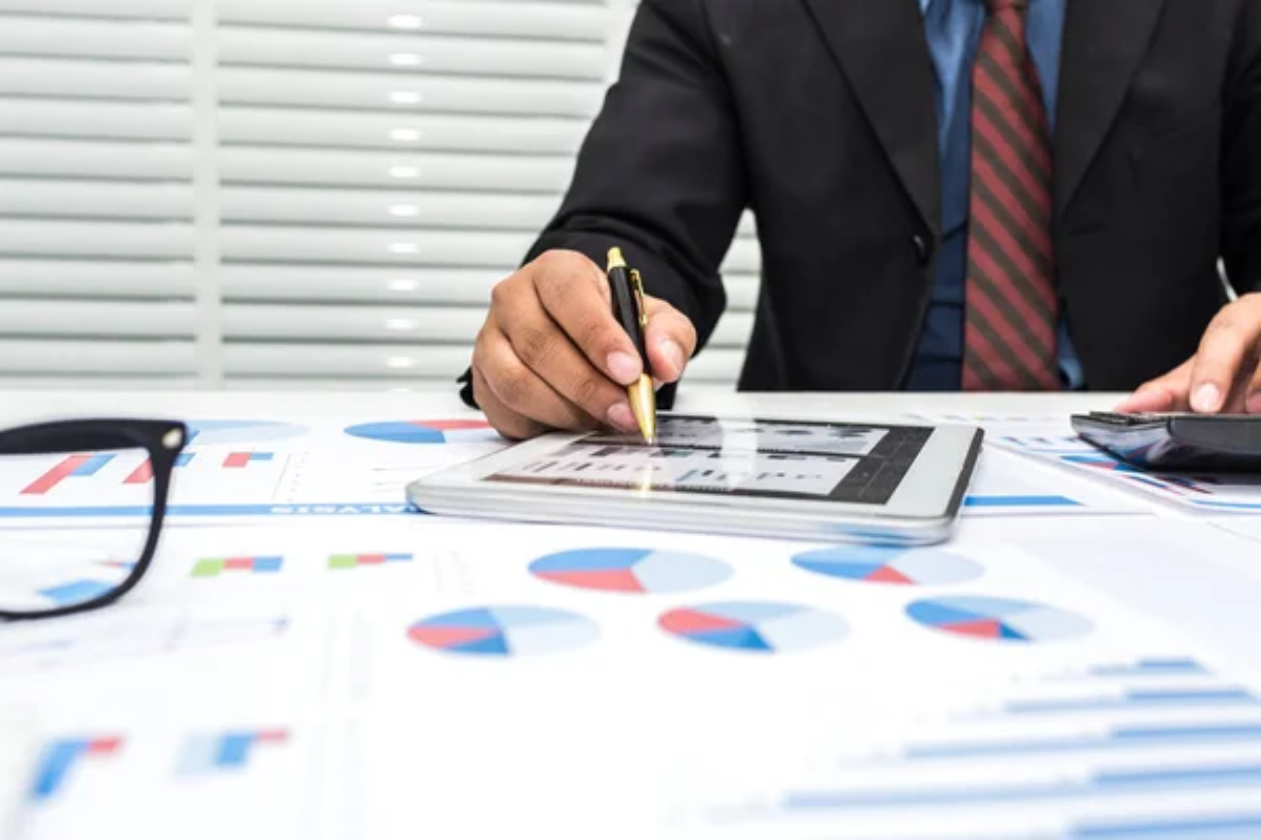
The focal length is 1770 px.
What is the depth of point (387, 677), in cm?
53.5
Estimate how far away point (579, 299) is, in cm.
86.5
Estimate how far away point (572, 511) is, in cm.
69.0
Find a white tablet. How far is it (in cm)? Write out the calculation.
Location: (728, 477)
Opposite edges: (408, 486), (972, 473)
Span in the image = sqrt((972 - 408)^2 + (486 - 473)^2) = 564 px
True span: about 23.1 cm
Distance from the camera = focal length * true span / span in the image = 1770 * 23.1 / 564 = 72.5 cm
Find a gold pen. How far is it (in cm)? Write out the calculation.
Location: (635, 330)
Opposite edges: (618, 248), (650, 444)
Span in the image = sqrt((650 - 618)^2 + (444 - 248)^2) = 199 px
True span: about 9.7 cm
Distance from the camera = focal length * true span / span in the image = 1770 * 9.7 / 199 = 86.3 cm
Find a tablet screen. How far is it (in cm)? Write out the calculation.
Location: (738, 458)
Opposite edges: (486, 479), (915, 458)
Span in the image = sqrt((915 - 486)^2 + (479 - 458)^2) = 430 px
True span: about 18.8 cm
Distance from the camera = focal length * true span / span in the image = 1770 * 18.8 / 430 = 77.4 cm
